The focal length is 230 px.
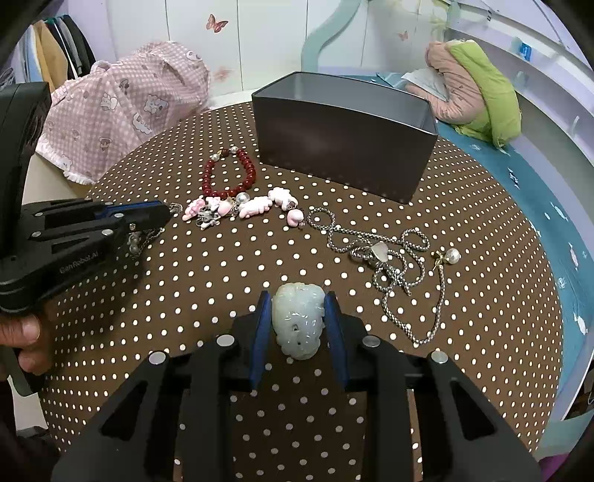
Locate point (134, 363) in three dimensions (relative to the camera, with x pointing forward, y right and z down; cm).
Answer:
(10.1, -10.1, 7.6)

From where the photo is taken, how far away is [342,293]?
13.3 centimetres

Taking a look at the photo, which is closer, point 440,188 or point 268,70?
point 440,188

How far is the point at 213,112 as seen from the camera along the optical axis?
0.29m

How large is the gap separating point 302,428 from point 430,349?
0.09m

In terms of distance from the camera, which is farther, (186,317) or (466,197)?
(466,197)

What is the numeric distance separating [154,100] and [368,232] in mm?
884

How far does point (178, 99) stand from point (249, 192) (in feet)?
2.96

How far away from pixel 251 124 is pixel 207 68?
3.185ft

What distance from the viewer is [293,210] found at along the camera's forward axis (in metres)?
0.16

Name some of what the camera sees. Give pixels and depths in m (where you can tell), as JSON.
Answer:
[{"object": "pale jade pendant", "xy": [297, 319], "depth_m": 0.107}, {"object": "open dark grey box", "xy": [345, 148], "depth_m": 0.160}, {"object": "pearl earring", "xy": [451, 256], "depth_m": 0.138}, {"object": "thick silver necklace", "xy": [390, 260]}, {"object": "pink checked cloth", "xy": [123, 111], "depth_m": 0.462}]

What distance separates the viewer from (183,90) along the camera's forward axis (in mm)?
766

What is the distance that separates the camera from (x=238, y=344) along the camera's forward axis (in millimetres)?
72

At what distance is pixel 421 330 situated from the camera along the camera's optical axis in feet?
0.38

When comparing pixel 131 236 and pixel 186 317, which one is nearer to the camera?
pixel 186 317

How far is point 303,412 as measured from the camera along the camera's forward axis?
0.306ft

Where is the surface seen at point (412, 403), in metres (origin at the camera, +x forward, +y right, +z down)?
(0.091, 0.064, 0.090)

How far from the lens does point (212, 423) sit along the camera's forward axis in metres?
0.04
